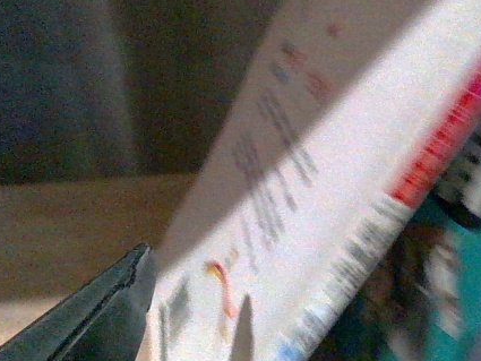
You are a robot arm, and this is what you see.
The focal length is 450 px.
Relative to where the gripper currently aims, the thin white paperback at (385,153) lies 12 mm right and 21 mm up.
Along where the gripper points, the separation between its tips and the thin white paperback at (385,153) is 14 mm.
